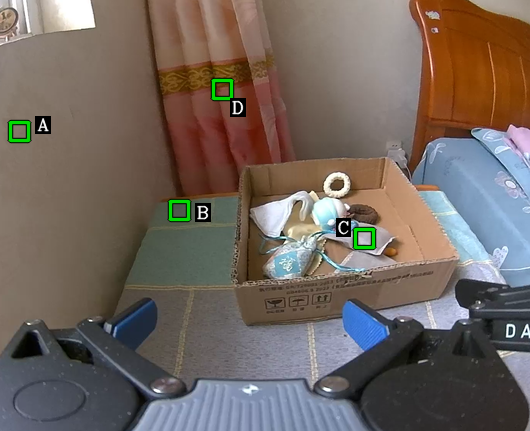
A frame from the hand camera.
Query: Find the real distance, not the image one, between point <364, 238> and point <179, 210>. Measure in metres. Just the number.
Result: 0.325
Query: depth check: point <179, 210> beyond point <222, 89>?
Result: No.
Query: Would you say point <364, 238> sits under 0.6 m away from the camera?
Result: Yes.
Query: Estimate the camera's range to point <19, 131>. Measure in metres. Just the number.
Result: 0.203
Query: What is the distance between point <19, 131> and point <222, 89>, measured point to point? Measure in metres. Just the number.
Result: 0.530
